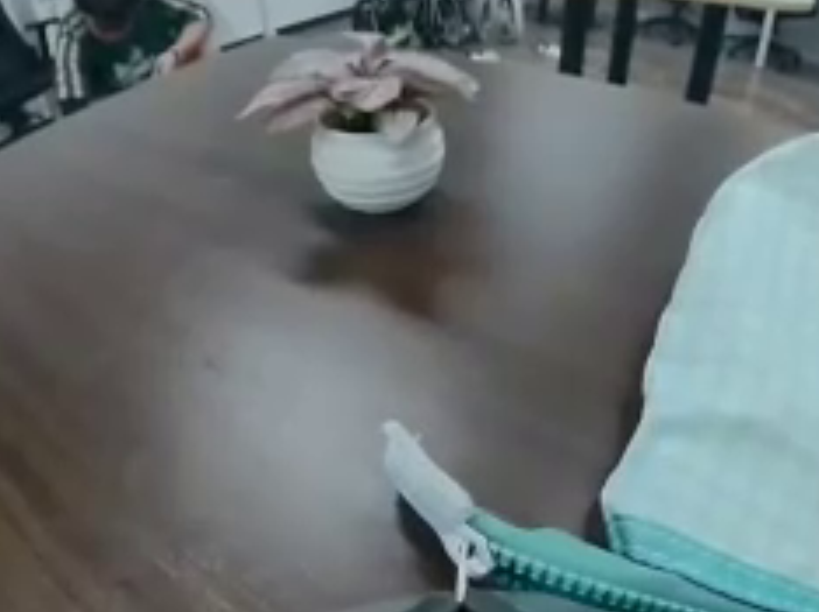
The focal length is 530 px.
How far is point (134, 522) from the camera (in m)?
0.130
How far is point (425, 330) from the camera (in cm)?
18.8
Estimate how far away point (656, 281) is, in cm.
21.1
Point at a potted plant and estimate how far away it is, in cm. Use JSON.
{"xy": [365, 99], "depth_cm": 19.8}
